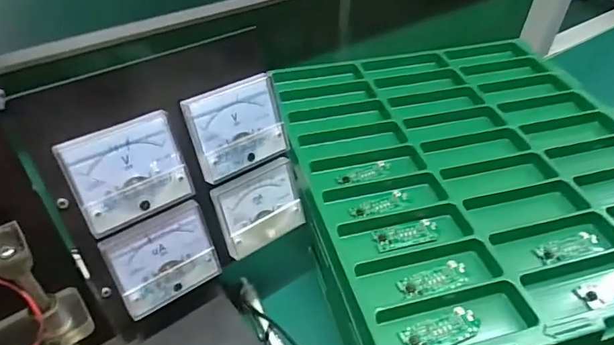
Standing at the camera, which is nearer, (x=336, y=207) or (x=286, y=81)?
(x=336, y=207)

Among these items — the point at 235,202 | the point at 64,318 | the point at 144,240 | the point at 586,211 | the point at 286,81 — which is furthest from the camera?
the point at 286,81

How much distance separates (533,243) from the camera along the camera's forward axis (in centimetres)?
38.2

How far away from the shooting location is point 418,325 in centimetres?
31.8

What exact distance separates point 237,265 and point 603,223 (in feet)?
1.061

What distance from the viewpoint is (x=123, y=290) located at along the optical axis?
28.0cm

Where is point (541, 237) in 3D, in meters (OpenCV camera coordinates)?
(0.203, 0.057, 0.387)

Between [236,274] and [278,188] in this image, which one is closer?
[278,188]

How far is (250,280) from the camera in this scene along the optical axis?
397 millimetres

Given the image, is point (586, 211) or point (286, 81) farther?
point (286, 81)

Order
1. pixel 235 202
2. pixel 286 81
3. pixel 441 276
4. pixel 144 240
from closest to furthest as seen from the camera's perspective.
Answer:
pixel 144 240, pixel 235 202, pixel 441 276, pixel 286 81

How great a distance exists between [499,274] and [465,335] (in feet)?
0.198

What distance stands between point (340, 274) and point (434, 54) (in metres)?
0.369

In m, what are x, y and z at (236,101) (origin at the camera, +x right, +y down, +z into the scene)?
(-0.048, -0.048, 0.300)

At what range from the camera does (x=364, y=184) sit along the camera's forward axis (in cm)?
42.8

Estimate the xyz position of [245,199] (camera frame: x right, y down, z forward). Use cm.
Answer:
(-4.5, 1.9, 32.3)

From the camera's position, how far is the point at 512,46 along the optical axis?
0.623 m

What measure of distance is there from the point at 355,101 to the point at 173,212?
28.9cm

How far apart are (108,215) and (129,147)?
0.136 ft

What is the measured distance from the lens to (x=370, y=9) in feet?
3.642

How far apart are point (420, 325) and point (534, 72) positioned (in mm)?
414

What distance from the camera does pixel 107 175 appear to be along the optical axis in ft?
0.856

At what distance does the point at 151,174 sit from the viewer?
27.4 centimetres
